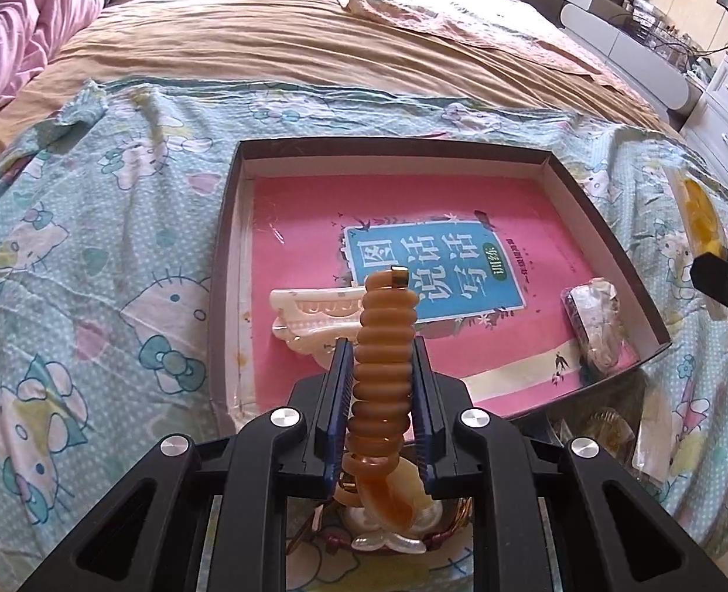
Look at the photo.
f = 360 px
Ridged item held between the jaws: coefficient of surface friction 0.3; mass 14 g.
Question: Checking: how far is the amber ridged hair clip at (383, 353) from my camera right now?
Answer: 0.102 metres

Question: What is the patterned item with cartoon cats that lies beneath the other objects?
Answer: It is a piece of fabric, apparently a bed sheet or cover.

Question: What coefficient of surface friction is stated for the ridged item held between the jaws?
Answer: The stated coefficient of surface friction is 0.3.

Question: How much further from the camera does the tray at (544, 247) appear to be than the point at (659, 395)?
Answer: 0.081 metres

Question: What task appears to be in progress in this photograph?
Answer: A gripper appears to be moving small accessories into or out of a shallow open box on a bed.

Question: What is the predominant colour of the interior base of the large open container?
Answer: Pink.

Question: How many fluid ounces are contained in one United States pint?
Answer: 16 fluid ounces.

